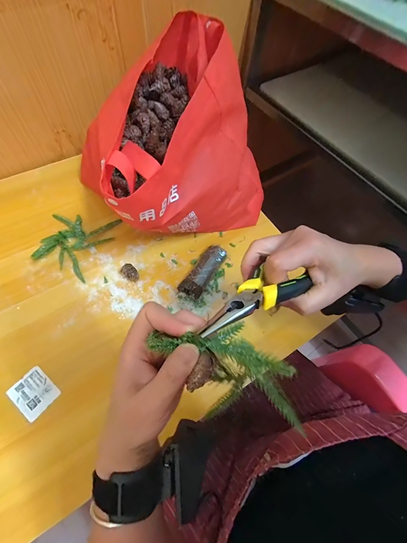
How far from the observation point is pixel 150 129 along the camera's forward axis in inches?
19.28

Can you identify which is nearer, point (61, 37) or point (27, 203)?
point (61, 37)

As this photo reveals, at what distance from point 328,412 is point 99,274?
0.448m

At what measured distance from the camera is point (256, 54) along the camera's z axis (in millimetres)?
651

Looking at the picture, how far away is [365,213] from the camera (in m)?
0.620

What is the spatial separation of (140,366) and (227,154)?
366 millimetres

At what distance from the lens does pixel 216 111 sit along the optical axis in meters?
0.384

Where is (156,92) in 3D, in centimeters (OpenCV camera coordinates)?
(-8.6, -32.9, 47.8)

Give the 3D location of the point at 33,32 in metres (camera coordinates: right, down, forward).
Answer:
(-0.275, -0.388, 0.423)

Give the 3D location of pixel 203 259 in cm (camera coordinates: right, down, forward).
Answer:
(0.0, -2.0, 45.9)

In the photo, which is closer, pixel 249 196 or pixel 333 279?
pixel 333 279

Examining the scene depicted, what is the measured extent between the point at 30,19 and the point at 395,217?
2.426 feet

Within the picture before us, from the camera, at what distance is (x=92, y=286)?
450 mm

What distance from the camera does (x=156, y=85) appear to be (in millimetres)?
474

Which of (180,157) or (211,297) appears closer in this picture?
(180,157)

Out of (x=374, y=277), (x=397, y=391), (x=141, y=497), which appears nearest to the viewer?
(x=141, y=497)

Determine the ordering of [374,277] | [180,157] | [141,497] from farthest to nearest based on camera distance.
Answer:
1. [180,157]
2. [374,277]
3. [141,497]

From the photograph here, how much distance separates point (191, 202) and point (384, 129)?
1.740ft

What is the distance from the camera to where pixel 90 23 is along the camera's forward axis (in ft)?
1.489

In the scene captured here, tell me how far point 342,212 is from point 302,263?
0.581 m

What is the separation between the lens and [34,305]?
42.8 cm

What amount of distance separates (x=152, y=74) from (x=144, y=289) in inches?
16.11

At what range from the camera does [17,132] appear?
0.516m
